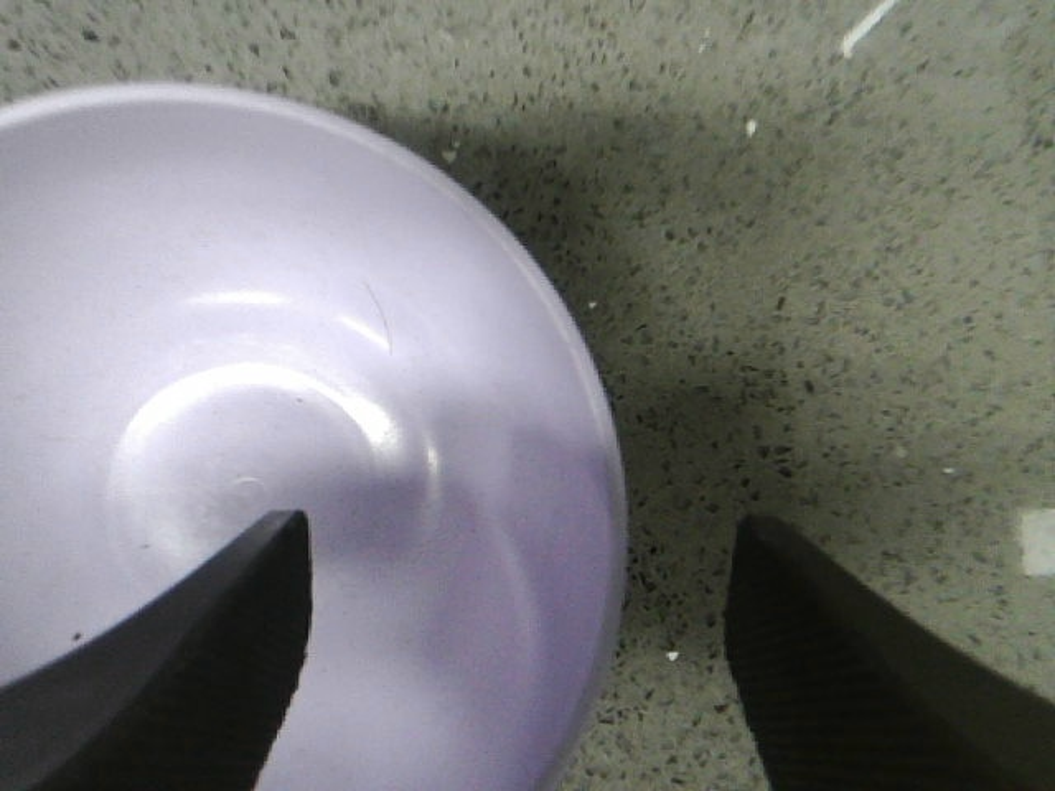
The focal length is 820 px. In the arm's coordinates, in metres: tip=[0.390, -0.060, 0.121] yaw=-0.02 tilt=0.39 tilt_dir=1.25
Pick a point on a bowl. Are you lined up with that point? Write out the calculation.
Bowl: pixel (261, 313)
Spot straight below the gripper: (502, 537)
Offset right in the picture ≈ -0.047 m
Offset up in the picture ≈ 0.040 m
Picture right, in the arm's axes = (cos(yaw), sin(yaw)) = (cos(-0.02), sin(-0.02)) = (1.000, -0.020)
Picture up, in the arm's axes = (-sin(yaw), cos(yaw)) = (0.020, 1.000)
Move = offset right * picture right + offset up * picture up = -0.047 * (1.000, -0.020) + 0.040 * (0.020, 1.000) = (-0.046, 0.041) m
Target = tip + move = (0.390, -0.060) + (-0.046, 0.041) = (0.344, -0.019) m
Length of the move = sqrt((-0.046)^2 + 0.041^2) = 0.062 m
Lined up (within 0.02 m)? 0.062 >= 0.02, so no
